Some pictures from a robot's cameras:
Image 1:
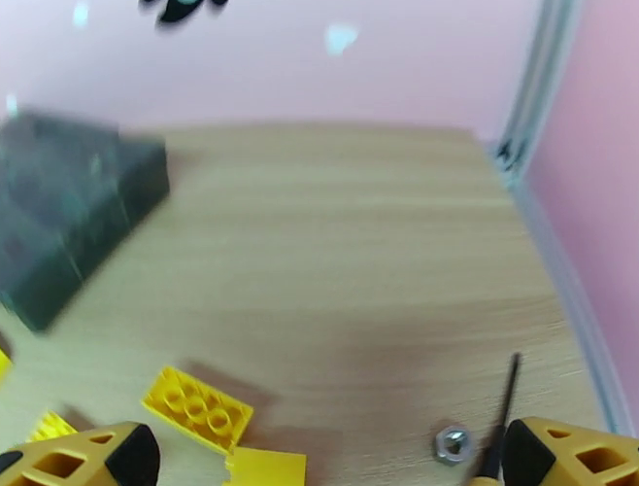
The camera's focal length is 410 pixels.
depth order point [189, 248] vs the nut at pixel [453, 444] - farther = point [189, 248]
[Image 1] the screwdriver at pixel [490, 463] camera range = 0.204 m
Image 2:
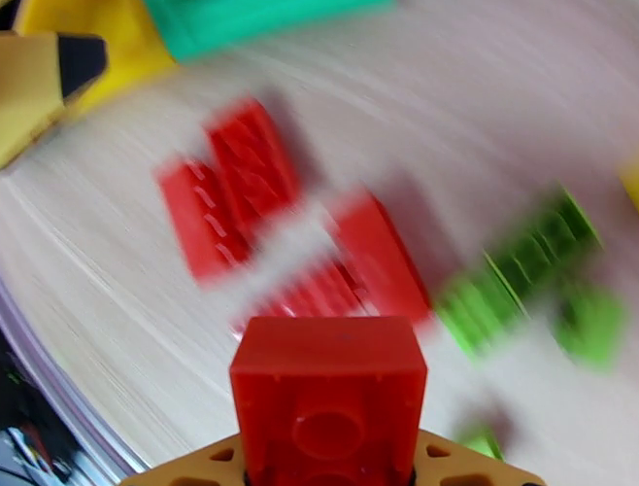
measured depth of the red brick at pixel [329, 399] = 0.061 m
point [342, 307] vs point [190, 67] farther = point [190, 67]
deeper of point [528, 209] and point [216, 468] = point [528, 209]
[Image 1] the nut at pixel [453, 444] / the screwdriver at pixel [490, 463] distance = 0.028 m
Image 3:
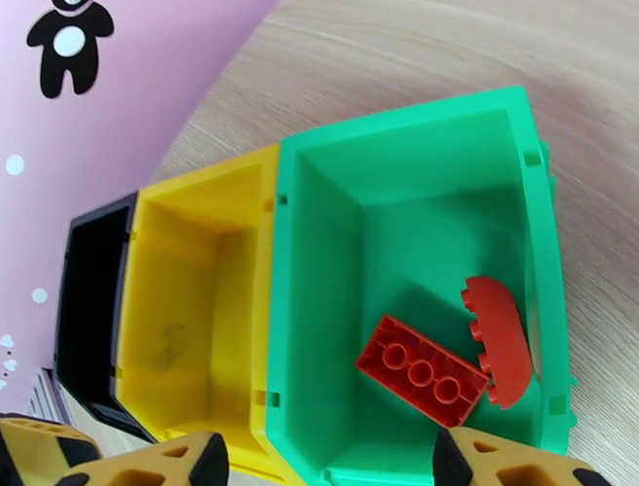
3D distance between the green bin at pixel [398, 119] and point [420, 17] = 0.169 m
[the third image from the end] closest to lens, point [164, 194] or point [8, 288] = point [8, 288]
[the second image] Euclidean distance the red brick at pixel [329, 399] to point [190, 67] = 0.233 m
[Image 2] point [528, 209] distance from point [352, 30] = 0.131 m
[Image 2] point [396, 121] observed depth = 0.194 m
